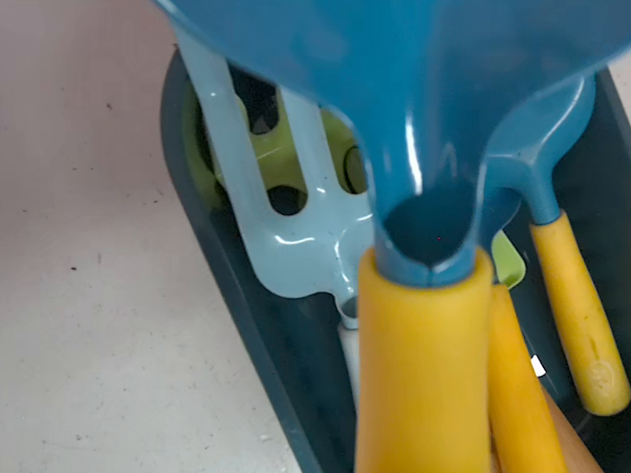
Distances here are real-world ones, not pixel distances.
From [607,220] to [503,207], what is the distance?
2.03 inches

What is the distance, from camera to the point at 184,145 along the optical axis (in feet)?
0.57

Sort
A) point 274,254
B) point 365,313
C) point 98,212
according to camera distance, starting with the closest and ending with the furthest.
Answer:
point 365,313, point 274,254, point 98,212

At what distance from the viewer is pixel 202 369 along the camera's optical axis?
236 mm

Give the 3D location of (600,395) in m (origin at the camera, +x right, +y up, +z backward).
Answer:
(0.137, -0.072, -0.233)

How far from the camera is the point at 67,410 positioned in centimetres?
23.2

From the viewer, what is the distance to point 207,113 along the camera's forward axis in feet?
0.59

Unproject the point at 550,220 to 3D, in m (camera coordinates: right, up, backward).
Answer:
(0.103, 0.007, -0.214)

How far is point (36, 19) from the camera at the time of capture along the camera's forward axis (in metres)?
0.23

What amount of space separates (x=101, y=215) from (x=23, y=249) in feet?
0.10

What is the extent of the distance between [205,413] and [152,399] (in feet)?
0.07

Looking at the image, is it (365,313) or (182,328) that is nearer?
(365,313)

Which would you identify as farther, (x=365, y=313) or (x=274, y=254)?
(x=274, y=254)

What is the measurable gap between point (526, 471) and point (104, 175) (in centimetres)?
19.6

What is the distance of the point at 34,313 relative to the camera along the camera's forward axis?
0.757ft

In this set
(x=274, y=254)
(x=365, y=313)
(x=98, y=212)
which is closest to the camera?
(x=365, y=313)

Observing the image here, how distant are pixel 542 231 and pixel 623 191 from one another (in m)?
0.04

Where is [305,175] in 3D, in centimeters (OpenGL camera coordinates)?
(-0.2, 2.0, -18.3)

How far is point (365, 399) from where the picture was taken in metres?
0.08

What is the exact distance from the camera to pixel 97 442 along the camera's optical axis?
233 mm

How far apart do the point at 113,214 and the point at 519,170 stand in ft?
0.55

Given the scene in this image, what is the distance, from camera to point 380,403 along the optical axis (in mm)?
74
